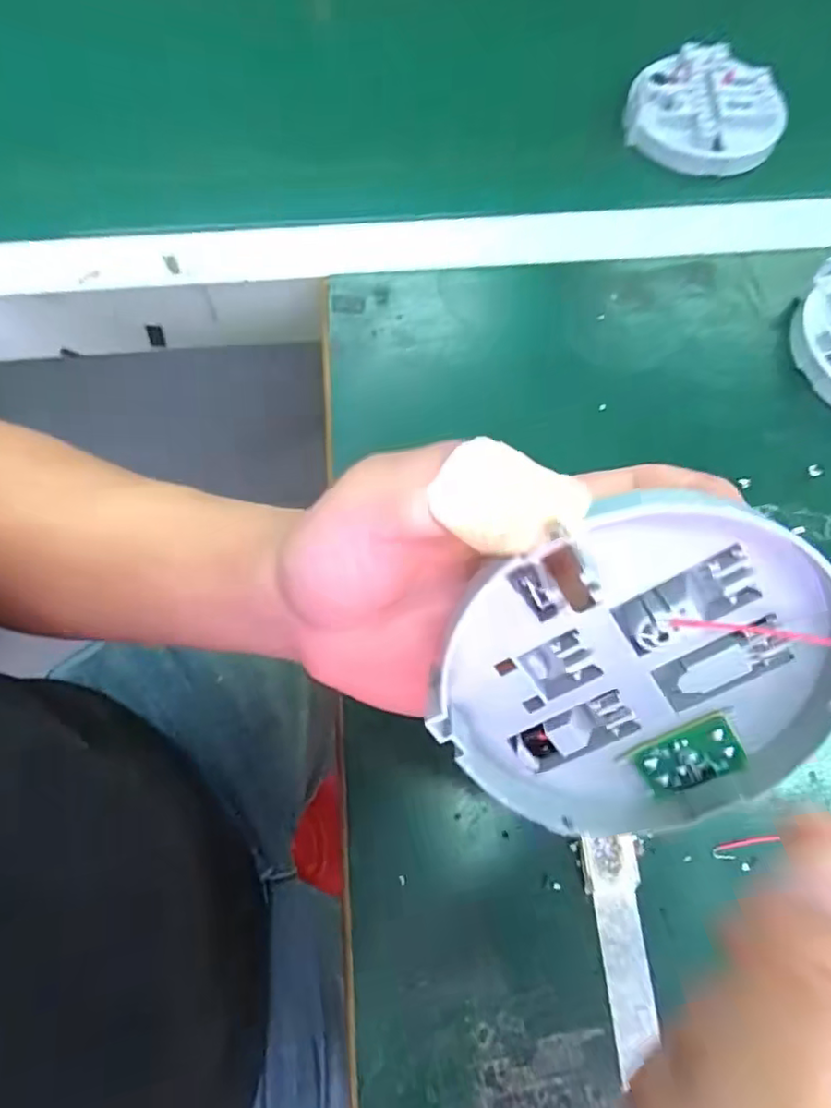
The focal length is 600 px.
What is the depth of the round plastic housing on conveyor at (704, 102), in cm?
41.7
